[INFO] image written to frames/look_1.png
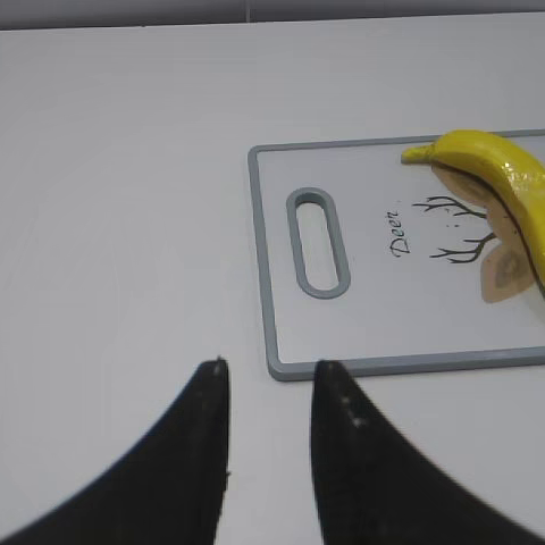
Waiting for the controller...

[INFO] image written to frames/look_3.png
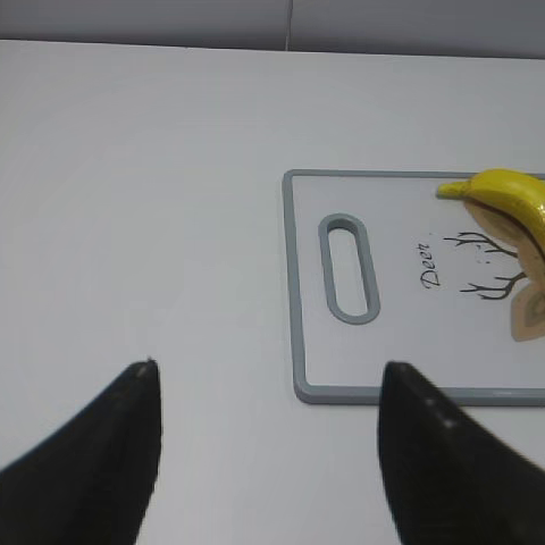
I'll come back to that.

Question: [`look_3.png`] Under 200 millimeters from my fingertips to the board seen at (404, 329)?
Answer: nope

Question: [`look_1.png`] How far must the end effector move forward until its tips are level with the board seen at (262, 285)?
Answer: 280 millimeters

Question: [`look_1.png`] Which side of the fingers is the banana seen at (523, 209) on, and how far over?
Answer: right: 196 millimeters

